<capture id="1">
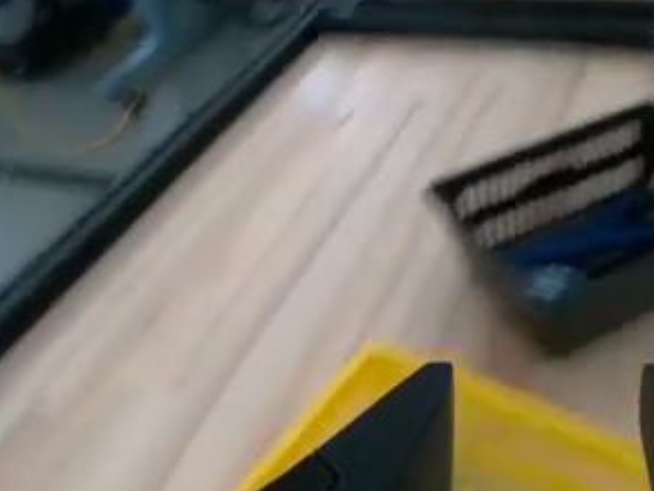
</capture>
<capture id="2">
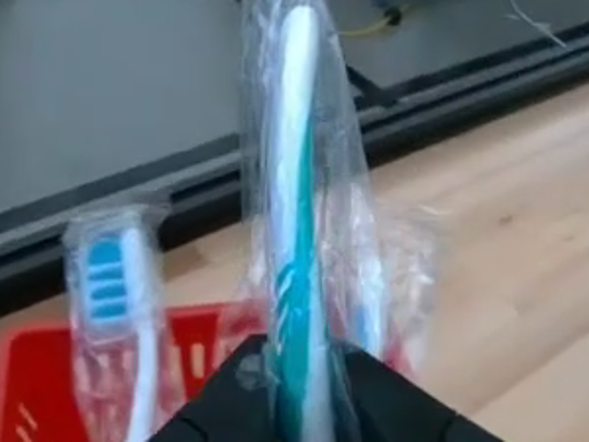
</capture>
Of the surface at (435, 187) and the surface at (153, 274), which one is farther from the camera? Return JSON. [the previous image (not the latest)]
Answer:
{"value": "surface at (153, 274)"}
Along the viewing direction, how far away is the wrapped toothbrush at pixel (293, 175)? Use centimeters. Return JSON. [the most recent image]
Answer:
{"value_cm": 11.0}
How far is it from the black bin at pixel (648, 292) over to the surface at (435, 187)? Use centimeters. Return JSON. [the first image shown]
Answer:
{"value_cm": 11.8}
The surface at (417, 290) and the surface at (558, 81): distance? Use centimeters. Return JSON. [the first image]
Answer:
{"value_cm": 24.4}
